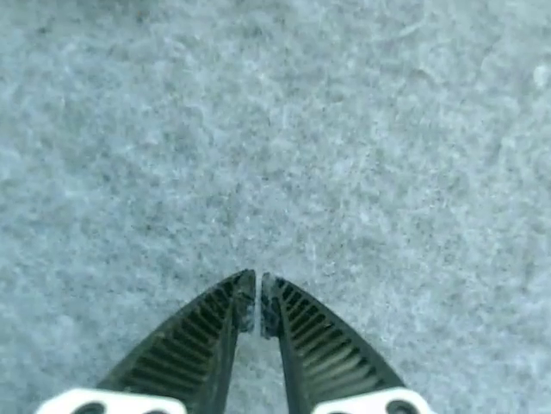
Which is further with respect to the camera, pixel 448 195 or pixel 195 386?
pixel 448 195

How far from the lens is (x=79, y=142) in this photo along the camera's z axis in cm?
13.6

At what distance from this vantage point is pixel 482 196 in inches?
5.63

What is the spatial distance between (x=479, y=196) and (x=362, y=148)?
0.152 ft

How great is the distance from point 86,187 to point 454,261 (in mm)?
132

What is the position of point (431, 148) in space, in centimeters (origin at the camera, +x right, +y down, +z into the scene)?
(5.4, -2.2, 14.4)

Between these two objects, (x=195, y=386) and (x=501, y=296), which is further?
(x=501, y=296)

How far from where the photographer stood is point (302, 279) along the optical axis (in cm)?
13.5

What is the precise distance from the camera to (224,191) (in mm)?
137

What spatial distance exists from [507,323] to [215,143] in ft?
0.399

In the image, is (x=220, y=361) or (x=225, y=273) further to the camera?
(x=225, y=273)

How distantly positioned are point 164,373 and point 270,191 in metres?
0.072

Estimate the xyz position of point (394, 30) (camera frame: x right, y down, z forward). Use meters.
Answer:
(0.042, -0.068, 0.149)

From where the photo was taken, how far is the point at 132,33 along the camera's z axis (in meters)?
0.143

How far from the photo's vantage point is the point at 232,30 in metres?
0.145

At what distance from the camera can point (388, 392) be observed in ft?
0.248

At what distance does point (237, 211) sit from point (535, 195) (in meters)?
0.110

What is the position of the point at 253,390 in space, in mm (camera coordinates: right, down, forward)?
(-11, 61, 129)

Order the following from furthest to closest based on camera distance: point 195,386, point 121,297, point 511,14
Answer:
1. point 511,14
2. point 121,297
3. point 195,386

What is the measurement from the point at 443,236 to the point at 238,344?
0.267 feet

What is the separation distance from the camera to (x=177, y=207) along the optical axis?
135mm

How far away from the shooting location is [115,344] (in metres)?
0.129

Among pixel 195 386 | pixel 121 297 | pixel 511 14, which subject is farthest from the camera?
pixel 511 14
